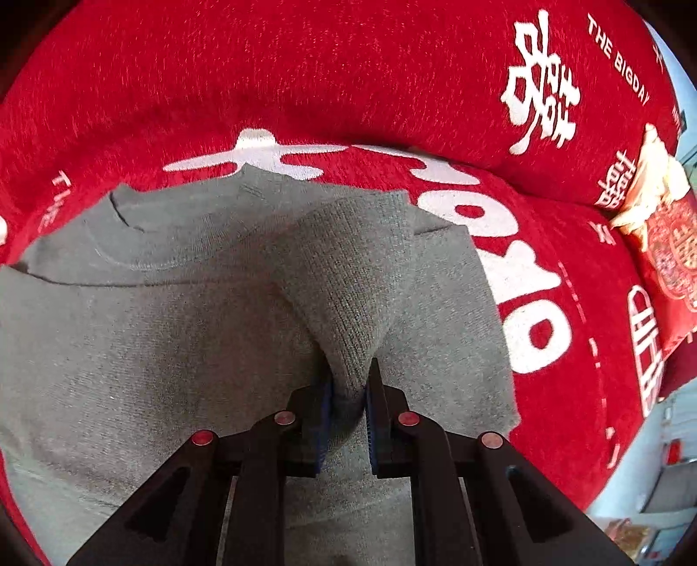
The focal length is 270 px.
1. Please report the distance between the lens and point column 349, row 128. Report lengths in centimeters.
~21.5 centimetres
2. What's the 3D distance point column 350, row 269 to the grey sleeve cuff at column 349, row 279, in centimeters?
~0.4 centimetres
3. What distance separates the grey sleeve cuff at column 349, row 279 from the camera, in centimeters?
~11.7 centimetres
